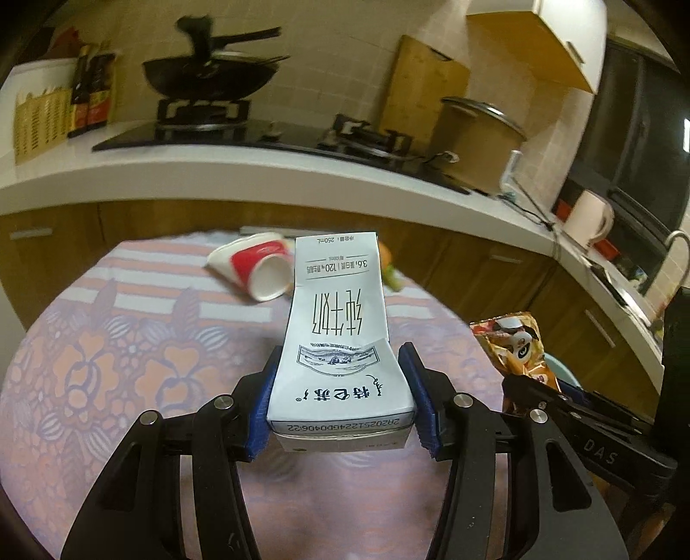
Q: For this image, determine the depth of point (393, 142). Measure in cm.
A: 52
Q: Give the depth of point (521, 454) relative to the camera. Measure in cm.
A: 5
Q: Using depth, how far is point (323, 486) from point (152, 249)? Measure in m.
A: 0.31
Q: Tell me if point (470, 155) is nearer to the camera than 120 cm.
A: Yep.
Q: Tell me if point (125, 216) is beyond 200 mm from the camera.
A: Yep.
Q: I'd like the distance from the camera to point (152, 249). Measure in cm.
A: 26
